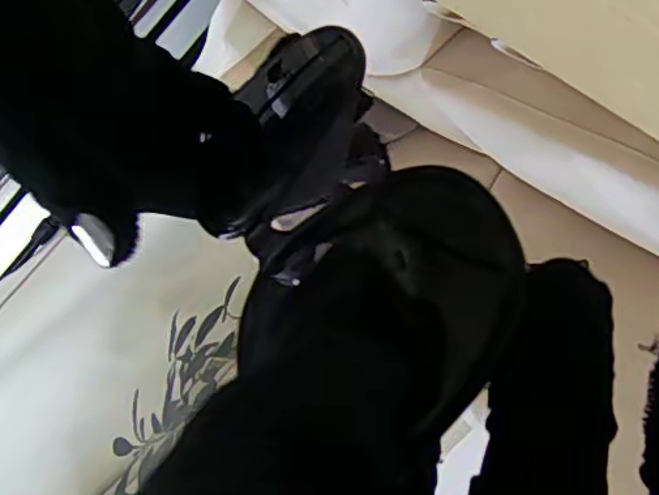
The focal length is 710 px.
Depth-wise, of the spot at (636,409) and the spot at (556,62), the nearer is the spot at (636,409).
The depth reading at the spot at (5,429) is 91.5 centimetres.
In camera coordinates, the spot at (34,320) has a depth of 100.0 centimetres.
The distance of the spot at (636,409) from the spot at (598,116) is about 30.3 centimetres.
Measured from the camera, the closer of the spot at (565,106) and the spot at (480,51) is the spot at (565,106).
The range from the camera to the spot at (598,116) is 66.7 centimetres.
